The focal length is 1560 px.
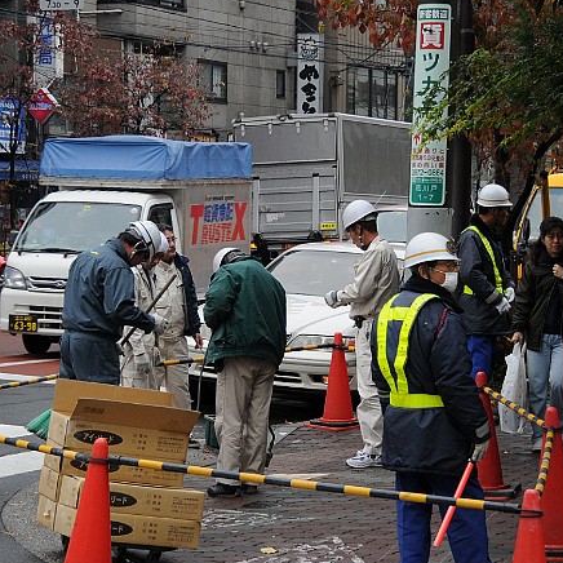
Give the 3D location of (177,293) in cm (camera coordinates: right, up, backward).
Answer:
(-89, -11, -1333)

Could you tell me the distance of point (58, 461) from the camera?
29.3ft

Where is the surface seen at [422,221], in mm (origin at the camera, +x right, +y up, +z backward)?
(1123, 476, -12374)

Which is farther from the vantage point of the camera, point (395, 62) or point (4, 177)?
point (395, 62)

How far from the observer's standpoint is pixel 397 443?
7992 mm

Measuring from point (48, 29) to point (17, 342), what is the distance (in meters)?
22.6

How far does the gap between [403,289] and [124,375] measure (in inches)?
211

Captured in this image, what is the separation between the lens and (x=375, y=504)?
1094 centimetres

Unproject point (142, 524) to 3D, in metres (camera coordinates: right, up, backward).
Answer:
(-0.78, -1.38, -8.76)

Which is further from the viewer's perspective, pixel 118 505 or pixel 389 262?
pixel 389 262

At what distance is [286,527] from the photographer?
10181 millimetres

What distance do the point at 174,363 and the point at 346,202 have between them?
1537cm

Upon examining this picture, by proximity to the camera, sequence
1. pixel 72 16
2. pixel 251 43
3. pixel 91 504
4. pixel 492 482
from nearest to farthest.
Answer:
1. pixel 91 504
2. pixel 492 482
3. pixel 72 16
4. pixel 251 43

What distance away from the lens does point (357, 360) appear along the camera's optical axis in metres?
13.5

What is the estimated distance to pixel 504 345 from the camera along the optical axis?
40.7ft

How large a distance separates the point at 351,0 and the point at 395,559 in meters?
10.4

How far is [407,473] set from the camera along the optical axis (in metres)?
8.03

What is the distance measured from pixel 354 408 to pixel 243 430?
177 inches

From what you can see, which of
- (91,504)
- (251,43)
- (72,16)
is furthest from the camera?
(251,43)

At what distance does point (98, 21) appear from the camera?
1931 inches

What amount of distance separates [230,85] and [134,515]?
45772mm

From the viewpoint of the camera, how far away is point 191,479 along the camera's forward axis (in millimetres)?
12234
